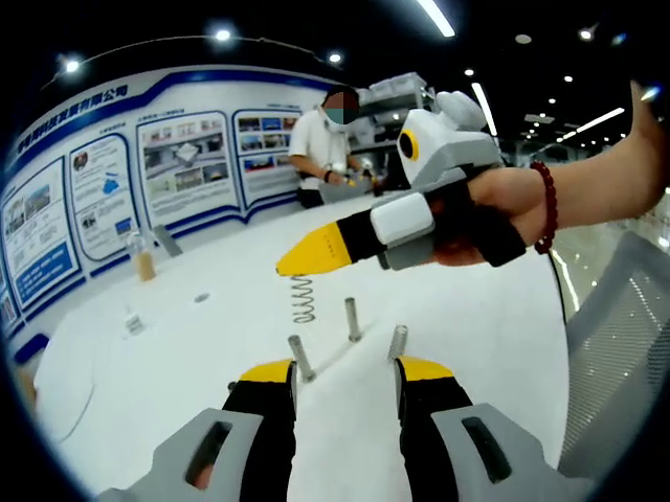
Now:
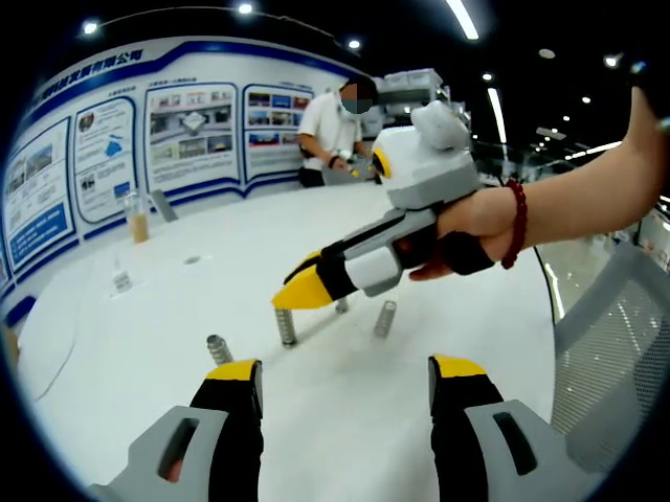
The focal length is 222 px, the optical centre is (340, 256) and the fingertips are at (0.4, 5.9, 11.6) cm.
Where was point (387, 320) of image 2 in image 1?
[400, 345]
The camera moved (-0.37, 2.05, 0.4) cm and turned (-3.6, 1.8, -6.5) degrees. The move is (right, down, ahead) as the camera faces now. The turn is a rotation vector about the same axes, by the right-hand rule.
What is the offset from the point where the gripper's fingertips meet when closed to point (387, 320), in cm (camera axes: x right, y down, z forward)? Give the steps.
Match in image 1: (400, 345)
Lens distortion: too large to triangulate
Estimated depth ~ 23.0 cm
Right of the camera ~ 5.1 cm
Down from the camera ~ 7.0 cm
Offset = (right, down, depth) - fingertips = (5.1, 7.0, 23.0) - (0.4, 5.9, 11.6) = (4.7, 1.1, 11.4) cm
If I closed now, would that point be between the fingertips? no
